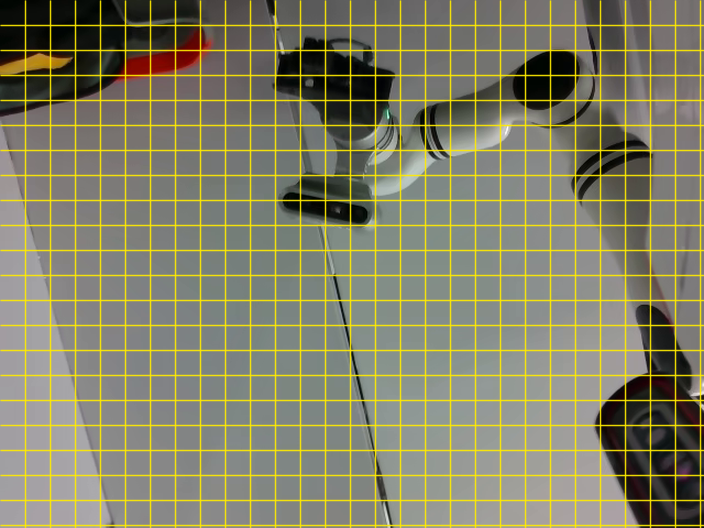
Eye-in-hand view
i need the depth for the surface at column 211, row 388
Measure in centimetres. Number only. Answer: 93.4
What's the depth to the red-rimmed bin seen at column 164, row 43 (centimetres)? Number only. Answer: 82.6
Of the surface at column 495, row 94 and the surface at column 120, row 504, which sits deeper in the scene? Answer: surface at column 120, row 504
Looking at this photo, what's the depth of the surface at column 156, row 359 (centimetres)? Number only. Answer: 93.9
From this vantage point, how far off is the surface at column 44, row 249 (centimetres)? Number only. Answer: 93.7
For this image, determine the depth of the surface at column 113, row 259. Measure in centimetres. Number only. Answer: 92.6
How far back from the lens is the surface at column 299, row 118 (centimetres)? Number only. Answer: 87.3
